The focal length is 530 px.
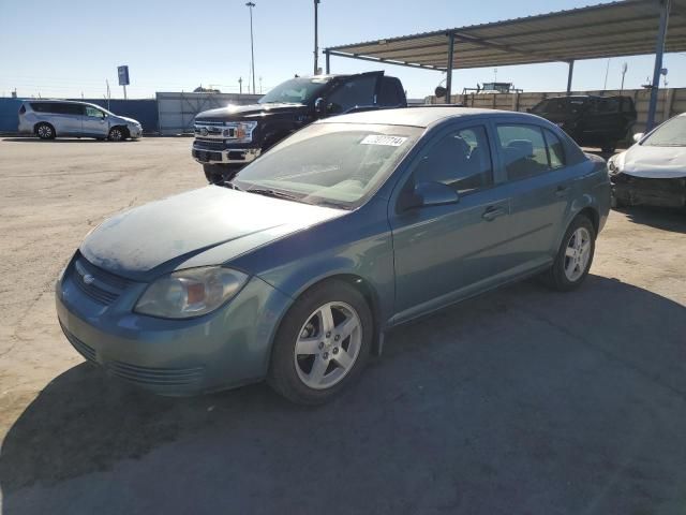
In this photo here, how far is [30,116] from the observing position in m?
23.1

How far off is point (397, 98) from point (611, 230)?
4690mm

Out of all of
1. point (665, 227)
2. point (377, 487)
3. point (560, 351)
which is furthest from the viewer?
point (665, 227)

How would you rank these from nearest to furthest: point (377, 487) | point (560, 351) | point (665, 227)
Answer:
point (377, 487) → point (560, 351) → point (665, 227)

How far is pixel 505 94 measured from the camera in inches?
958

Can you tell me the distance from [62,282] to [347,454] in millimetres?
1878

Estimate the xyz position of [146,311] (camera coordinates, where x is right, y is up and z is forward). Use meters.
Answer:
(-0.94, -0.26, 2.53)

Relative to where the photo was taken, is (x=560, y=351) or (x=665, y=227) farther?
(x=665, y=227)

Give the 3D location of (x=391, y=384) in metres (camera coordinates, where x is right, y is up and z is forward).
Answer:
(0.29, -0.77, 3.20)

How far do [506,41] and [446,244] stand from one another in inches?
625

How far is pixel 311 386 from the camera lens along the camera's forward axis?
9.57 feet

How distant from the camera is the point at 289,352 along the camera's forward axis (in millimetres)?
2754

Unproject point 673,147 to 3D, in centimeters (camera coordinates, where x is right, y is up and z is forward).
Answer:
(491, 163, 788)

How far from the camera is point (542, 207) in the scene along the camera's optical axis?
4.21 meters

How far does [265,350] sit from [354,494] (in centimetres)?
80

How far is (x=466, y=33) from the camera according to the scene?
16.0 m

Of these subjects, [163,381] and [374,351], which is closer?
[163,381]

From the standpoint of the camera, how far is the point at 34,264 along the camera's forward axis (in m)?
5.32

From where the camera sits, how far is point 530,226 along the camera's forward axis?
13.6 feet

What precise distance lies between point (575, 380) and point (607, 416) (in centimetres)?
40

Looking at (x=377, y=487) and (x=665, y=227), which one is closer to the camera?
(x=377, y=487)

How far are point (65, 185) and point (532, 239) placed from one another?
30.5ft

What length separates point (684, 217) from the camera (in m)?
8.05
